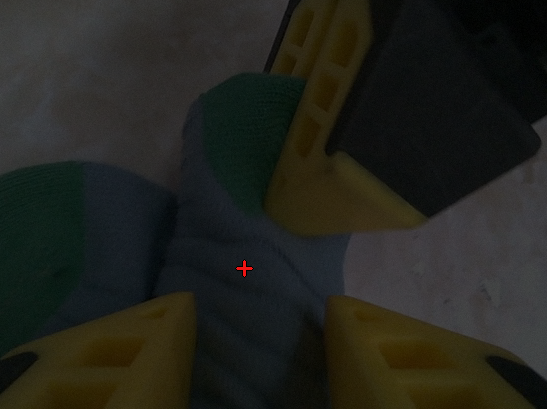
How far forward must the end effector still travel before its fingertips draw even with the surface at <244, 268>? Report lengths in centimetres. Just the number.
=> 0.5
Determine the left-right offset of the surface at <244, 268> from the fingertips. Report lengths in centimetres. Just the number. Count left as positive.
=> 0.4
